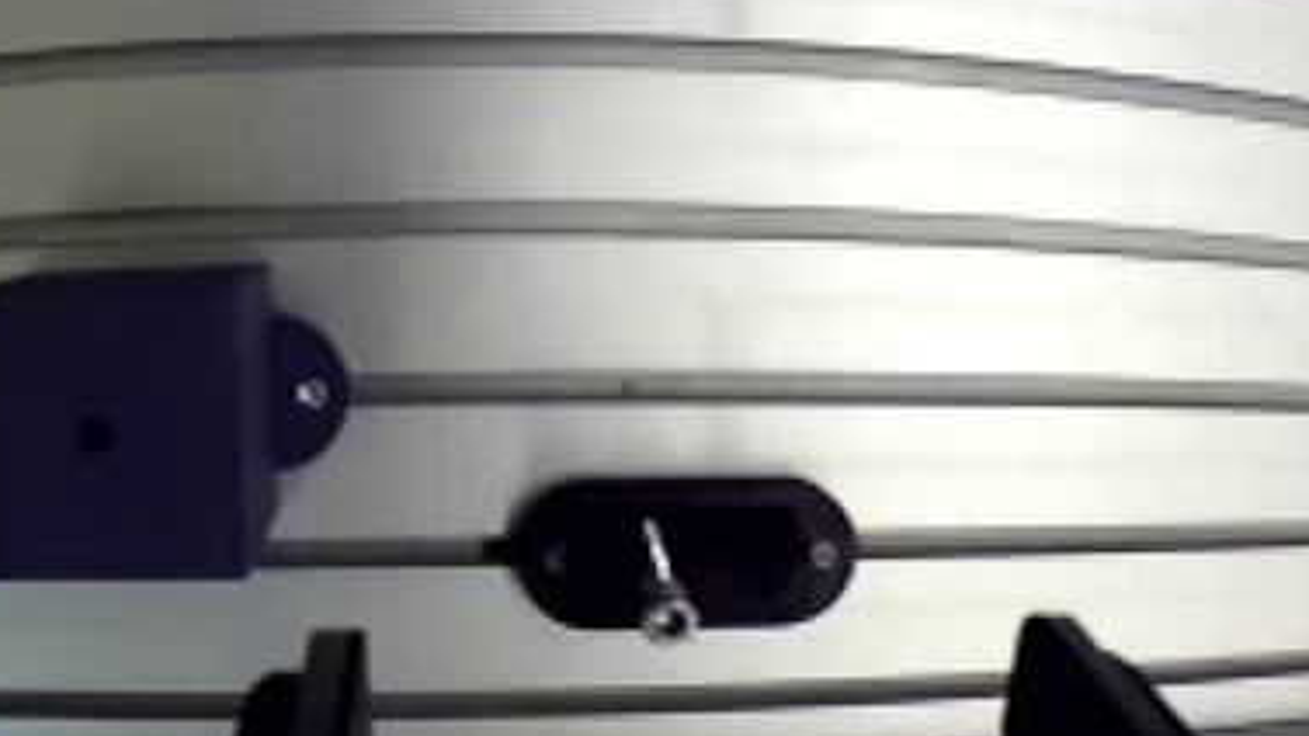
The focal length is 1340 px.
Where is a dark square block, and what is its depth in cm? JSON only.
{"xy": [109, 362], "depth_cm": 31.8}
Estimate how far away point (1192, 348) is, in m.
0.395
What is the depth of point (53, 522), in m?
0.326
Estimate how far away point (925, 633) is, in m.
0.416
